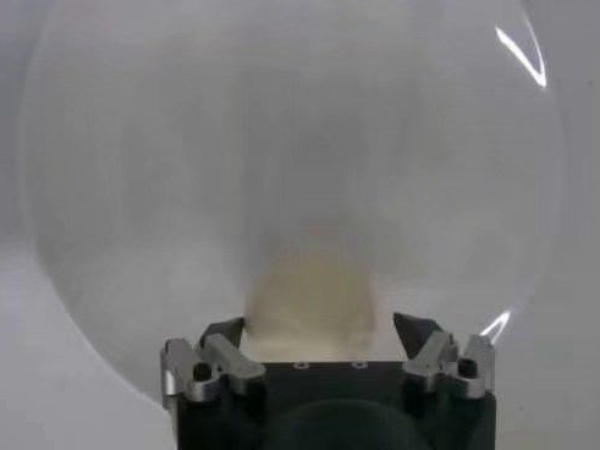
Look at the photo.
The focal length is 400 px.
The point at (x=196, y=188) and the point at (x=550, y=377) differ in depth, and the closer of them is the point at (x=196, y=188).
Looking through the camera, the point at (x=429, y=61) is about 25 centimetres away.
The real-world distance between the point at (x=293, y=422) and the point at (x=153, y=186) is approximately 15 centimetres.
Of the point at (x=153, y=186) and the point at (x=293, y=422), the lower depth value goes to the point at (x=293, y=422).
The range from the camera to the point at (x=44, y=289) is 22 centimetres.
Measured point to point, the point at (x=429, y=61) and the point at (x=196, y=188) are 16 centimetres apart.
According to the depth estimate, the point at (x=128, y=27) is 21 centimetres from the camera.
